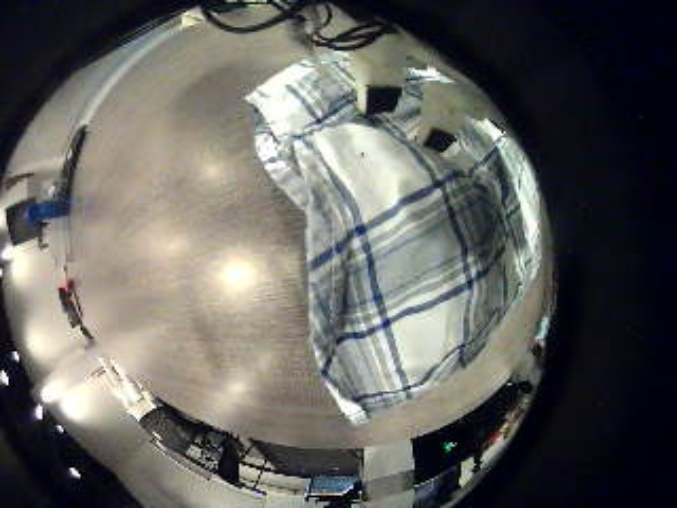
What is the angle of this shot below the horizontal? Approx. 82 degrees
